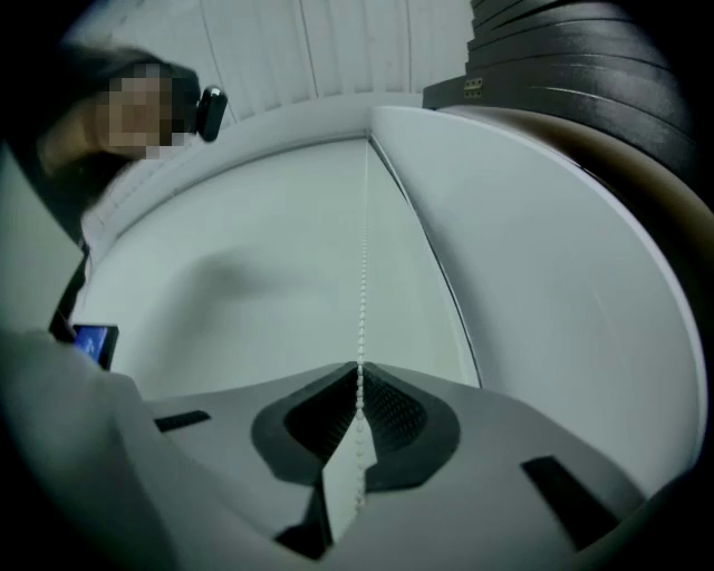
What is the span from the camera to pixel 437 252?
0.332 m

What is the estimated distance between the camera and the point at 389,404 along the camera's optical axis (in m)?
0.073

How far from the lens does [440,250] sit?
32.0 cm

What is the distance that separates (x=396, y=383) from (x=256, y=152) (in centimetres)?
148.1

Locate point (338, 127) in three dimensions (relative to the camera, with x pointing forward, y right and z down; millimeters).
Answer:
(903, -129, -1044)

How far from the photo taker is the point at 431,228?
34.6cm

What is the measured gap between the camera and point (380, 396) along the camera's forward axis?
0.080 m

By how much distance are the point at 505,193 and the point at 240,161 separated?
1.500 meters

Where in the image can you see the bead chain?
[363, 279]

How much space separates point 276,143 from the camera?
2.981ft

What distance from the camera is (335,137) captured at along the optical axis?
36.76 inches

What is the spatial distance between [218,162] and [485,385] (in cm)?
174.1

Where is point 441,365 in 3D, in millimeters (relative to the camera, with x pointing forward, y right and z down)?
(242, 136, 137)

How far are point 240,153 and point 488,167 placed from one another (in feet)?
4.814

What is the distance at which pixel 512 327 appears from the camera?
0.149 m
